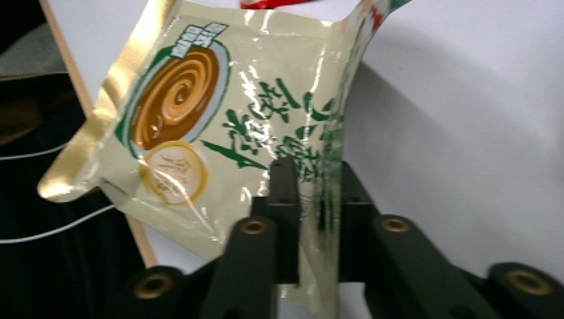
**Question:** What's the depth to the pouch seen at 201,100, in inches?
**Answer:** 5.2

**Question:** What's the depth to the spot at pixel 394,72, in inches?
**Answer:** 5.3

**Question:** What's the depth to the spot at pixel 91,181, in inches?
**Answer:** 5.1

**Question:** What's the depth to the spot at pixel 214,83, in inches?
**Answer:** 5.4

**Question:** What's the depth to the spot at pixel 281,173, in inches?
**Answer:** 3.5

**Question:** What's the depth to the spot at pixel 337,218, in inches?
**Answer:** 2.8

